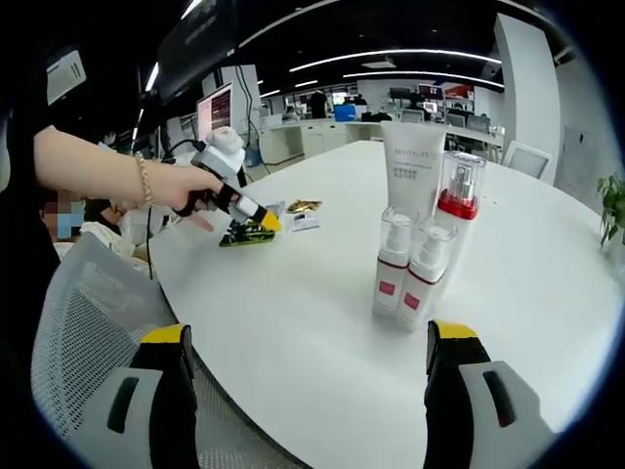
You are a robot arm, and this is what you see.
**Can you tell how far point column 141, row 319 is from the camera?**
around 22.8 centimeters

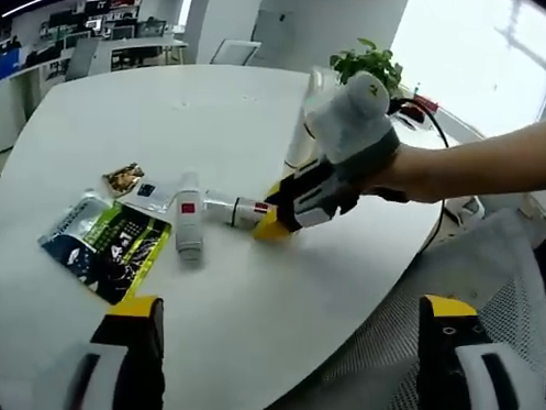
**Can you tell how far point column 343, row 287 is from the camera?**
around 25.1 centimeters

